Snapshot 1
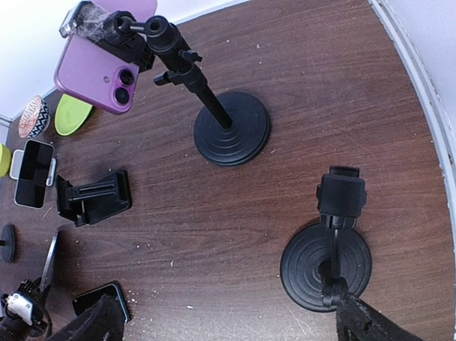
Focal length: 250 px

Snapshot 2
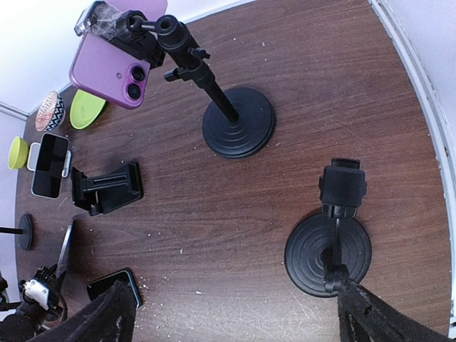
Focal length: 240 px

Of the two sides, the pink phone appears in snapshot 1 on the left.
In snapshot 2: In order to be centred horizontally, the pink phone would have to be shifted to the right.
